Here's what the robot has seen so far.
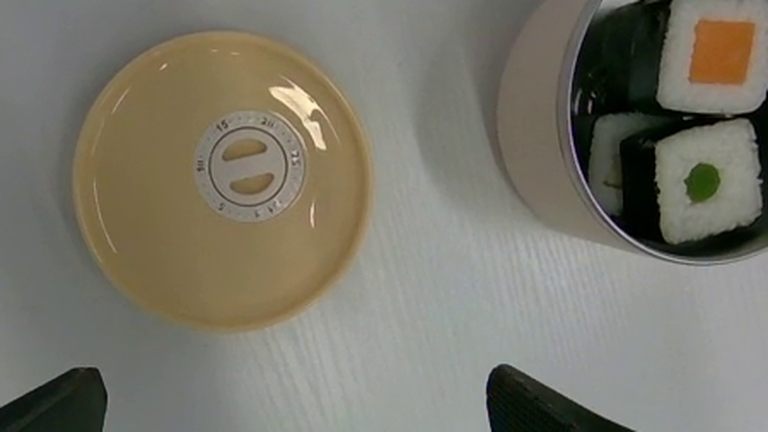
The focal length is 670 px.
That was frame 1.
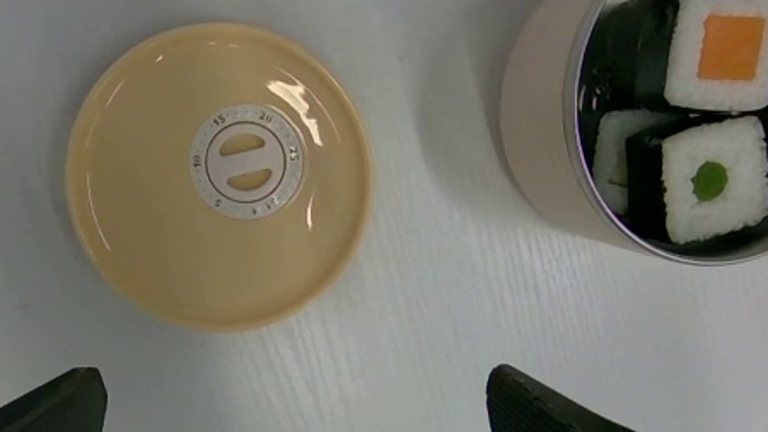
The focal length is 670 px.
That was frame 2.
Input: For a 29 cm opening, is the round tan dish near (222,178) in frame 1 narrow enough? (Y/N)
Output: Y.
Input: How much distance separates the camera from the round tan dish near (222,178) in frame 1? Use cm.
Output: 26.0 cm.
